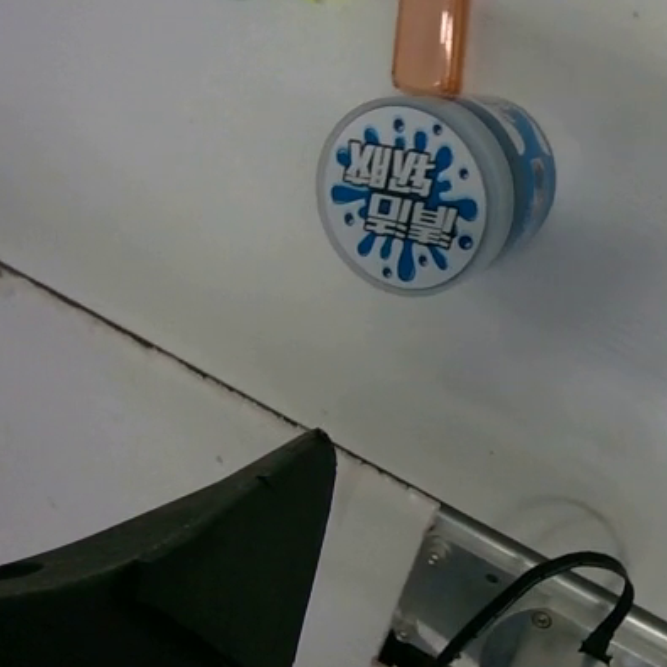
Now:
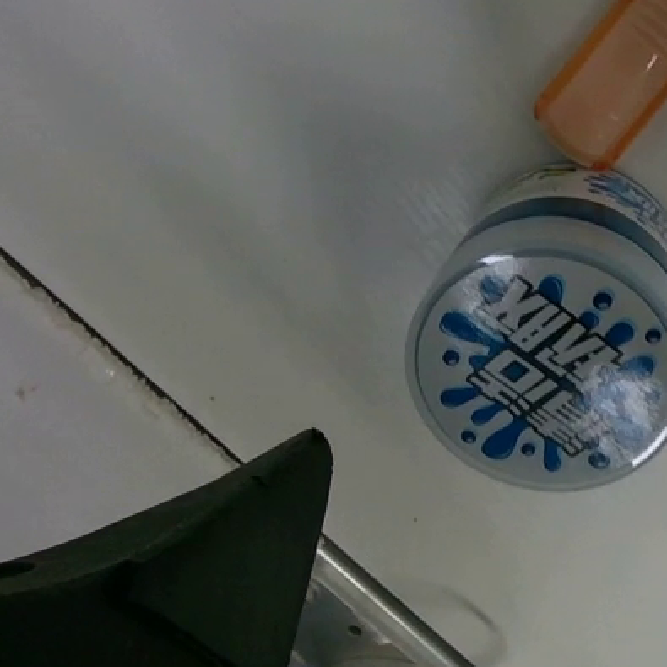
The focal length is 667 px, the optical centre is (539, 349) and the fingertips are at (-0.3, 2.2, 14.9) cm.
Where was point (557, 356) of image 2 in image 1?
[399, 180]
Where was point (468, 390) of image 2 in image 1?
[369, 237]
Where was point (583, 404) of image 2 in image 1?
[432, 204]
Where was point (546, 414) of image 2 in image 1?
[417, 226]
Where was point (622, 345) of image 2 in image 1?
[426, 147]
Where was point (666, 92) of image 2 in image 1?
[462, 26]
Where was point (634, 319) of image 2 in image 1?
[423, 126]
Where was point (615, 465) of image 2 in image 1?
[476, 239]
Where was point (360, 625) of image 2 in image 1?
[495, 573]
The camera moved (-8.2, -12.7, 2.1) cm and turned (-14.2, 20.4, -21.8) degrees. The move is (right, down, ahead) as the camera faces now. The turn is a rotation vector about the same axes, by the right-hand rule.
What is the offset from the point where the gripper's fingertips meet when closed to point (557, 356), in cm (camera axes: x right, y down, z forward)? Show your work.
Same point in image 1: (399, 180)
Lens distortion: small
With the camera's turn undone = (399, 180) rotated by (14.2, -20.4, 21.8) degrees = (224, -156)
Parallax in y = -156 − 356 = -512 px
Pixels from centre = -156 − 349 = -505 px
Depth = (focal length × move down − pixels from centre × move ahead) ÷ parallax = (667 × (-12.7) − (-505) × 2.1) ÷ (-512) = (-8470.9 − (-1060.5)) ÷ (-512) = -7410.4 ÷ (-512) = 14.5 cm
Right of the camera = (x − centre x) × depth ÷ focal length = (557 − 539) × 14.5 ÷ 667 = 0.4 cm
Down from the camera = (y − centre y) × depth ÷ focal length = (356 − 349) × 14.5 ÷ 667 = 0.2 cm
Offset = (right, down, depth) − fingertips = (0.4, 0.2, 14.5) − (-0.3, 2.2, 14.9) = (0.7, -2.0, -0.4) cm
Would the fingertips close on that exact spot? maybe
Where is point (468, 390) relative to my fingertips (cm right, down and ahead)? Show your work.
Same point in image 1: (369, 237)
Lens distortion: small
With the camera's turn undone = (369, 237) rotated by (14.2, -20.4, 21.8) degrees = (160, -104)
Parallax in y = -104 − 390 = -494 px
Pixels from centre = -104 − 349 = -453 px
Depth = (focal length × move down − pixels from centre × move ahead) ÷ parallax = (667 × (-12.7) − (-453) × 2.1) ÷ (-494) = (-8470.9 − (-951.3)) ÷ (-494) = -7519.6 ÷ (-494) = 15.2 cm
Right of the camera = (x − centre x) × depth ÷ focal length = (468 − 539) × 15.2 ÷ 667 = -1.6 cm
Down from the camera = (y − centre y) × depth ÷ focal length = (390 − 349) × 15.2 ÷ 667 = 0.9 cm
Offset = (right, down, depth) − fingertips = (-1.6, 0.9, 15.2) − (-0.3, 2.2, 14.9) = (-1.3, -1.3, 0.3) cm
Would the fingertips close on that exact spot? maybe
